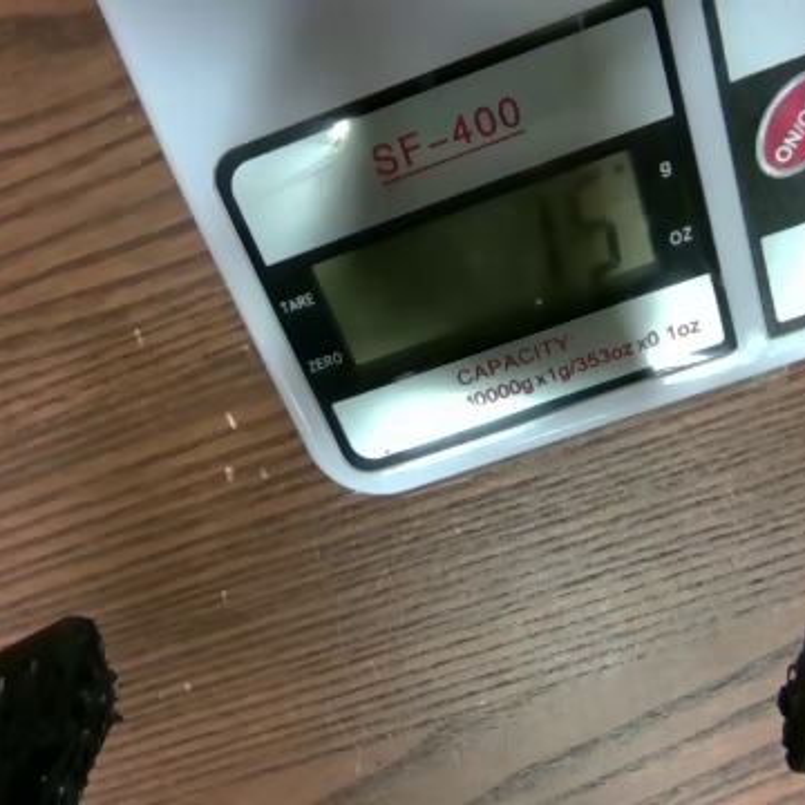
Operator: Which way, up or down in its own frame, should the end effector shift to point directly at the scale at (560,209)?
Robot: up
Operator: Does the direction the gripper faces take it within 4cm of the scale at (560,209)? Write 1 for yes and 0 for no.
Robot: 0
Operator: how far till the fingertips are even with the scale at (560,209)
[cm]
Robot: 4.1
